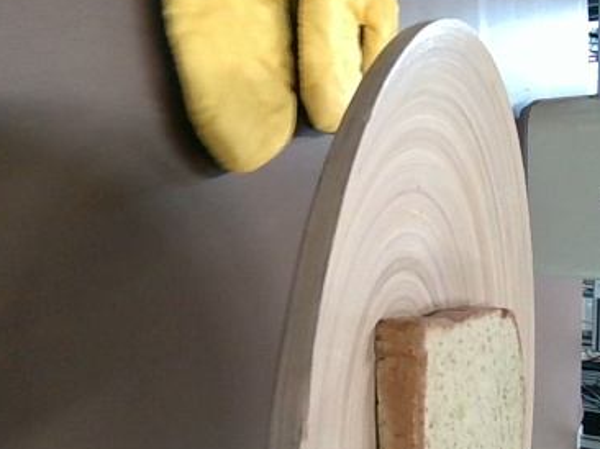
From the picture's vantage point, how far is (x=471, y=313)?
268mm

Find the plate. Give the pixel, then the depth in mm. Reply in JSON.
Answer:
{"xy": [430, 225], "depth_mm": 259}

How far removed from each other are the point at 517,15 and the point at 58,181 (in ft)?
2.566

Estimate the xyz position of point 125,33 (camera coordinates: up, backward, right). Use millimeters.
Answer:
(85, -301, -78)

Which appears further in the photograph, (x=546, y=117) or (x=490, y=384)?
(x=546, y=117)

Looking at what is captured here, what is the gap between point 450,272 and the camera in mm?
275

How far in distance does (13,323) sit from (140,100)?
118 millimetres

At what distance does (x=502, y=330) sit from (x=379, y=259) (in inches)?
3.59

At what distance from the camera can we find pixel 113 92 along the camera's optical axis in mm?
294

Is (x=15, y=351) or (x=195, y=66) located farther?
(x=195, y=66)

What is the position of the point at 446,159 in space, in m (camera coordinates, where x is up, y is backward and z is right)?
(0.026, -0.259, 0.059)

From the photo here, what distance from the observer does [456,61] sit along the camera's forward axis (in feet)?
0.790

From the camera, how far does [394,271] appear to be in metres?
0.241

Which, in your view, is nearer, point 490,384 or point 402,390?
point 402,390

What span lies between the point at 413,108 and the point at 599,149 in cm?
67.8

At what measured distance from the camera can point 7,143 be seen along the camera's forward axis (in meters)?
0.249

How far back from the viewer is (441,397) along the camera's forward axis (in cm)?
23.6

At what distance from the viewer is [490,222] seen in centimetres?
29.3
